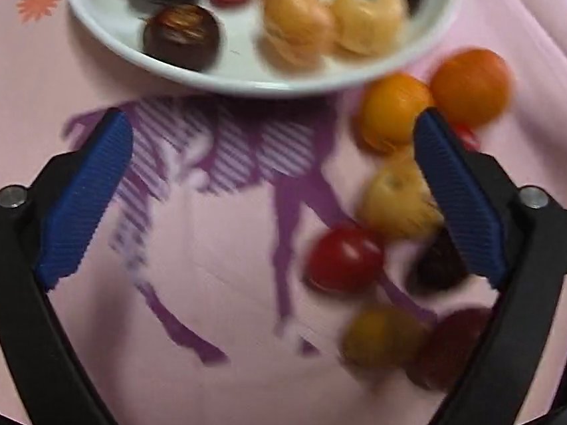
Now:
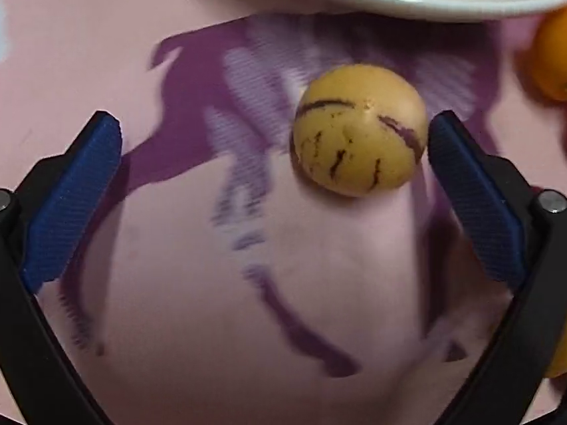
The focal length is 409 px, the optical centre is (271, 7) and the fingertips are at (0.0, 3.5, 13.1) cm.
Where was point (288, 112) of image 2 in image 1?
[164, 171]
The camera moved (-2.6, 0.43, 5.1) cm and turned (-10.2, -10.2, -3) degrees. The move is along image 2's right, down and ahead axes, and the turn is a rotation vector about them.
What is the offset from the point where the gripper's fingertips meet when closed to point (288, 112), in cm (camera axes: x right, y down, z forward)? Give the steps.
Match in image 1: (164, 171)
Lens distortion: too large to triangulate
Estimated depth ≈ 13.8 cm
Right of the camera = (x - centre x) * depth / focal length = (288 - 271) * 13.8 / 409 = 0.6 cm
Down from the camera = (y - centre y) * depth / focal length = (112 - 7) * 13.8 / 409 = 3.5 cm
Offset = (right, down, depth) - fingertips = (0.6, 3.5, 13.8) - (0.0, 3.5, 13.1) = (0.6, 0.0, 0.7) cm
Between the fingers? maybe
